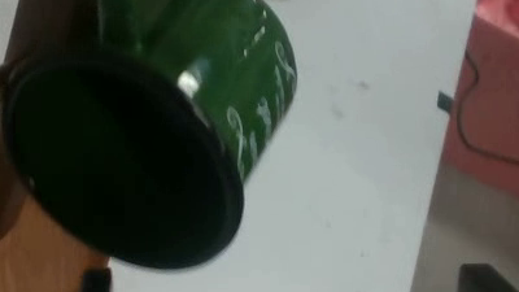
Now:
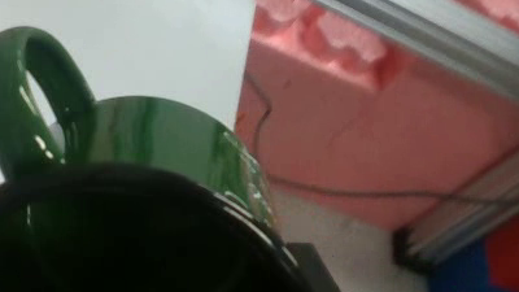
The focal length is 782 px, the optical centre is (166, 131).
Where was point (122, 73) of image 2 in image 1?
[345, 25]
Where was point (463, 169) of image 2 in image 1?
out of view
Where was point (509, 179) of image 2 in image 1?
out of view
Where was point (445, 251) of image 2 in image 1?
out of view
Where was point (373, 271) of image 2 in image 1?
out of view
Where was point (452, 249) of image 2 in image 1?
out of view
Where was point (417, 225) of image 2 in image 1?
out of view
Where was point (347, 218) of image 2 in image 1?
out of view
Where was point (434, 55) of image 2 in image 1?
out of view
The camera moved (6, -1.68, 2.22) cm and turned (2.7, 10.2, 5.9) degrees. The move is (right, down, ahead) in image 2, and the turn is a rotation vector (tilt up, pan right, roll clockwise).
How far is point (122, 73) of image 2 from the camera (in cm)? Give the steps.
Match in image 1: (345, 25)
Lens distortion: small
Corrected for the turn = (345, 25) rotated by (-2.7, -10.2, -5.9) degrees = (193, 54)
Parallax in x = 193 - 122 = 71 px
Pixels from centre = 193 - 166 = 27 px
Depth = (focal length * move right - pixels from centre * move ahead) / parallax = (782 * 6 - 27 * 2.22) / 71 = (4692 - 59.94) / 71 = 4632.06 / 71 = 65.2 cm
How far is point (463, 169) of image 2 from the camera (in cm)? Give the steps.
Match in image 1: out of view, so can't triangulate
Depth by eye ~ 132.8 cm
